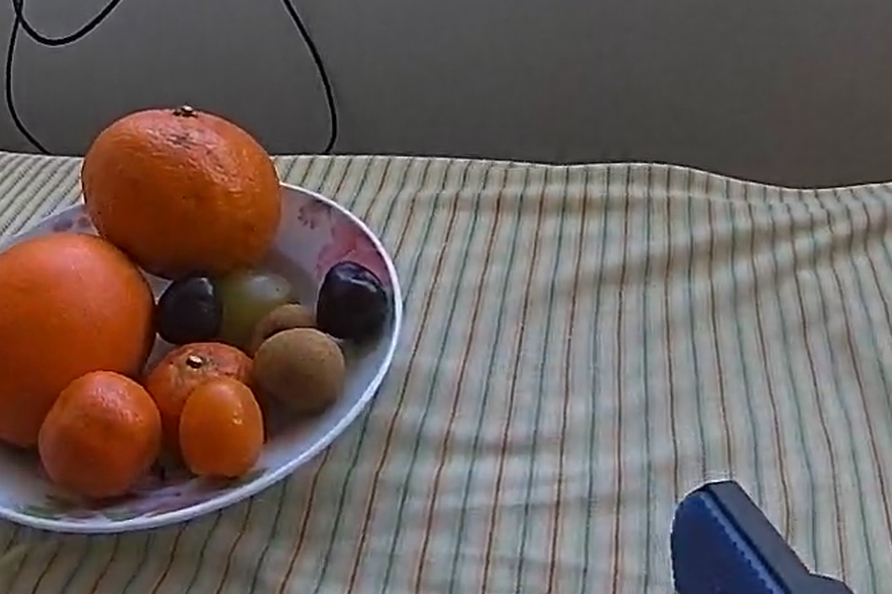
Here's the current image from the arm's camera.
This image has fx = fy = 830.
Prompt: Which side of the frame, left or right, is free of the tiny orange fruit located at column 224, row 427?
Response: right

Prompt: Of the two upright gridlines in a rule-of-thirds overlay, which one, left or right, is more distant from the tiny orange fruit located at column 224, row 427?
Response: right

